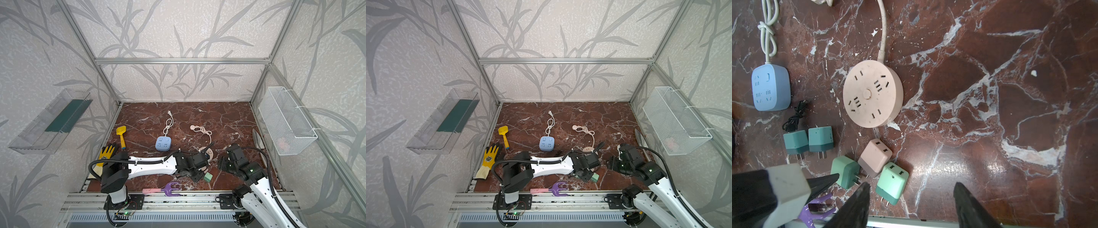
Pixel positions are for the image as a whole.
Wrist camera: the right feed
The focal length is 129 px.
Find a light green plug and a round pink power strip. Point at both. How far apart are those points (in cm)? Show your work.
Light green plug: pixel (892, 183), depth ≈ 19.9 cm
Round pink power strip: pixel (872, 94), depth ≈ 20.1 cm
Gap across the image ≈ 13.4 cm
Depth gap = 20.1 − 19.9 = 0.2 cm
Distance = √(gap across the image² + depth gap²) = √(13.4² + 0.2²) = 13.4 cm
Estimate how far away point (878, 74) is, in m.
0.197
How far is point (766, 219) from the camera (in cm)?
7.9
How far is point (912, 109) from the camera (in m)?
0.211
